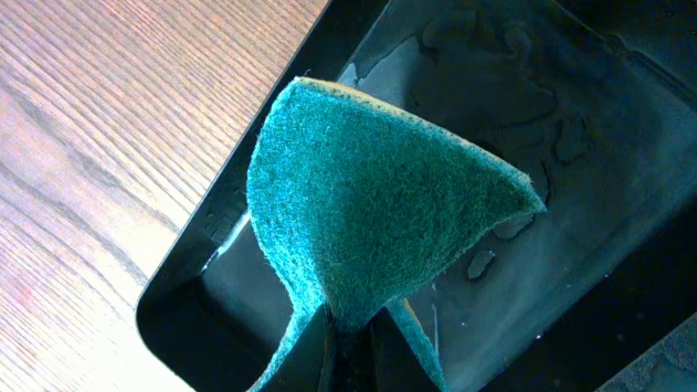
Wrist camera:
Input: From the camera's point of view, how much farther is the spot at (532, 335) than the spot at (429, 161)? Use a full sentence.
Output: The camera's distance to the spot at (532, 335) is greater than its distance to the spot at (429, 161) by 11.3 cm.
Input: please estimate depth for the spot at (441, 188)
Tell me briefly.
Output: The depth of the spot at (441, 188) is 7.6 cm.
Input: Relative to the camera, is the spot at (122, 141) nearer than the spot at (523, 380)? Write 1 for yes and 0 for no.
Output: 0
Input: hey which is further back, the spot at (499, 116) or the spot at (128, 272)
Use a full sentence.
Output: Ranking the spot at (499, 116) and the spot at (128, 272) by depth, the farther comes out as the spot at (128, 272).
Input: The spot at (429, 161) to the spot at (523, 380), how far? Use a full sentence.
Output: The 3D distance between the spot at (429, 161) and the spot at (523, 380) comes to 16.8 cm.
